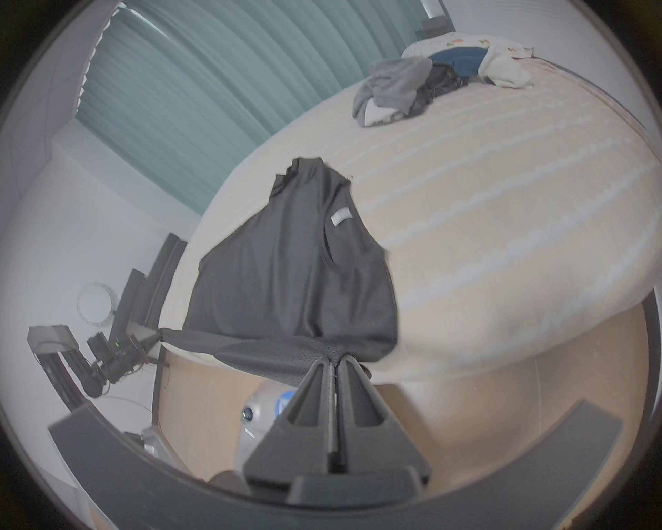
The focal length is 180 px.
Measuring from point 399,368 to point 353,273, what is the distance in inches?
4.66

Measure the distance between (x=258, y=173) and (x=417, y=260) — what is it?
0.81m

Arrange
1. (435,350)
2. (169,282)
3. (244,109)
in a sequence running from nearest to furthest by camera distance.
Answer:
(435,350)
(244,109)
(169,282)

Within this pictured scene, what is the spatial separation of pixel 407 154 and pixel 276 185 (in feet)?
1.07

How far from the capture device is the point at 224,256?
46.1cm

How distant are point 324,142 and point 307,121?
54.5cm

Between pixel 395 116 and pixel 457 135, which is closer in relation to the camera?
pixel 457 135

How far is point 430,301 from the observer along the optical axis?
0.16m

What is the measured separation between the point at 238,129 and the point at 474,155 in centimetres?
192.0

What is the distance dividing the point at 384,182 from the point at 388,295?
18.3 centimetres

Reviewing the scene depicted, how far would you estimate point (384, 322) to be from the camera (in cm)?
17.0

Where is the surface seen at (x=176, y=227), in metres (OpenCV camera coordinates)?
(-2.055, -0.500, 1.882)

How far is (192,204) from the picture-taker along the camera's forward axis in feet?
6.67

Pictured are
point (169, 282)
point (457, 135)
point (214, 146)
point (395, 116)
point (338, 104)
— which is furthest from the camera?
point (169, 282)

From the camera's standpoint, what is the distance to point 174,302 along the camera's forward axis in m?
0.61

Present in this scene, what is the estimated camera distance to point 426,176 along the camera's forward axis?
222 millimetres

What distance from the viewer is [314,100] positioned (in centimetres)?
115.9

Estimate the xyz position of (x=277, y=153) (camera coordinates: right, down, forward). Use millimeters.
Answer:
(-250, -524, 732)

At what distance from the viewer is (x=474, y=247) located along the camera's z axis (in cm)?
15.0

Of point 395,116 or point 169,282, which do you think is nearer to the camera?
point 395,116

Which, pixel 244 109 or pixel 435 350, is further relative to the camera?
pixel 244 109

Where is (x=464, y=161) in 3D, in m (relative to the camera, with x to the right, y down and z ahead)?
(0.189, -0.147, 0.193)

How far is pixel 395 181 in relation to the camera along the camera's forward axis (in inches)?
9.87
